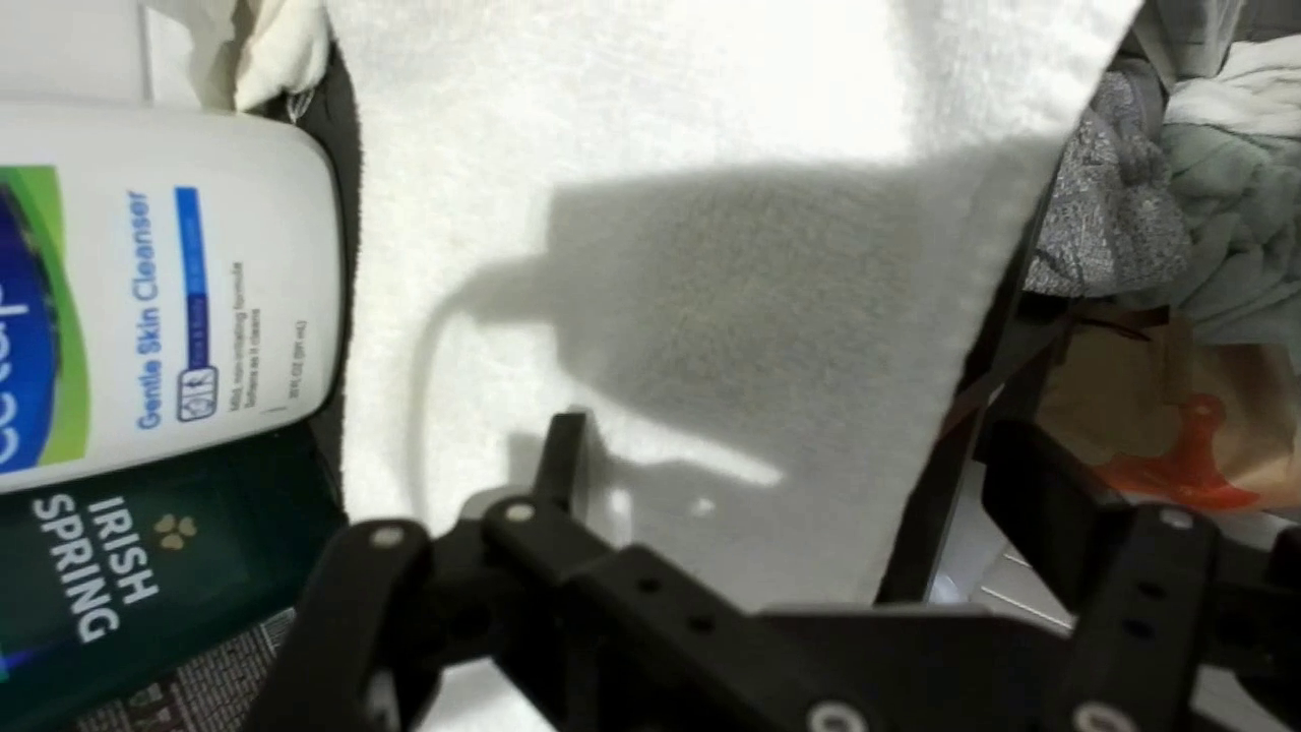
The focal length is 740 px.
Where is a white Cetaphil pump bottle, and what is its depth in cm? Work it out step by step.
Position in the image: (174, 252)
Endpoints: (171, 112), (171, 454)
Apparent size = 454 − 112 = 342 px
Real size ≈ 9.9 cm
Distance = focal length × real size / apparent size = 740 × 9.9 / 342 = 21.4 cm
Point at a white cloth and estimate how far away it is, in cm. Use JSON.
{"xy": [1244, 103], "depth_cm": 76.2}
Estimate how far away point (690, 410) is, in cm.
16.0
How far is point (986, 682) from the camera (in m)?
0.084
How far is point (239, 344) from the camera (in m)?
0.222
